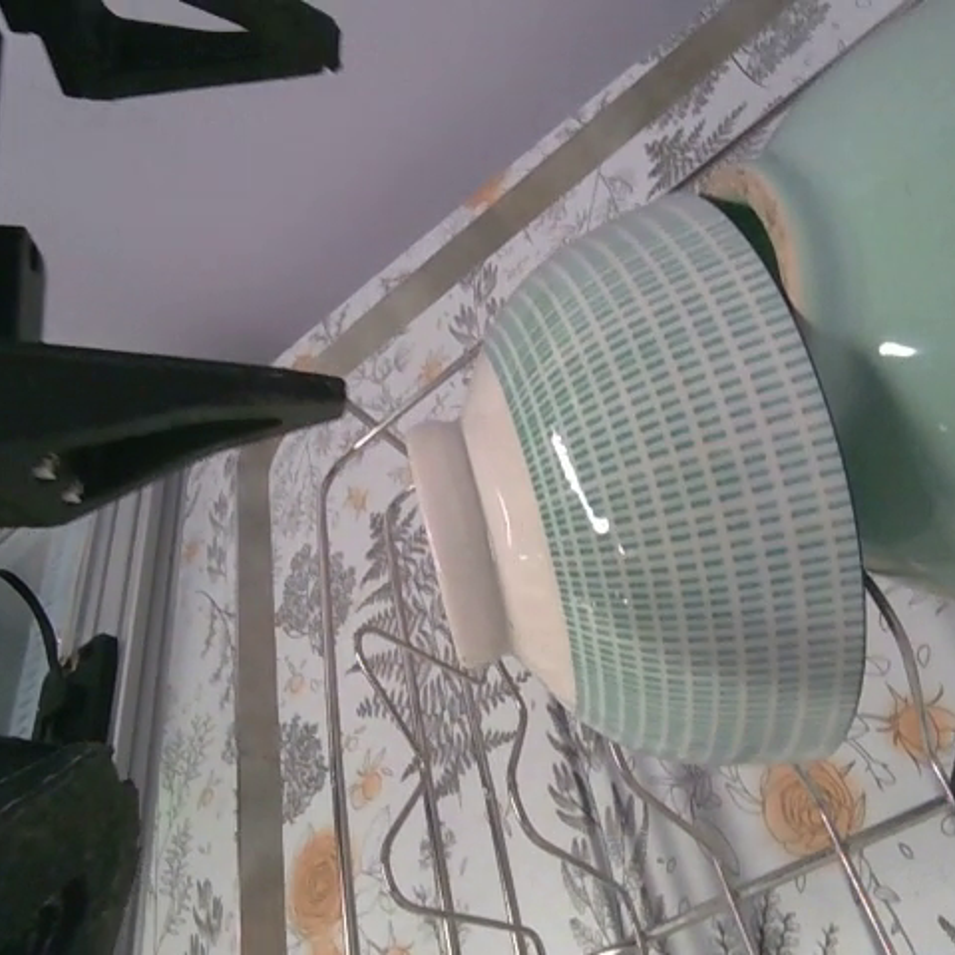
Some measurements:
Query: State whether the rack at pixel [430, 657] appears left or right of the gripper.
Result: Left!
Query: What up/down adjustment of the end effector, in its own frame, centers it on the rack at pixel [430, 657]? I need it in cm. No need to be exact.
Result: Shift 15 cm down.
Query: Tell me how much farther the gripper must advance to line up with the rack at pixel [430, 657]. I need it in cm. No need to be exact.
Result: 22 cm in the pointing direction.
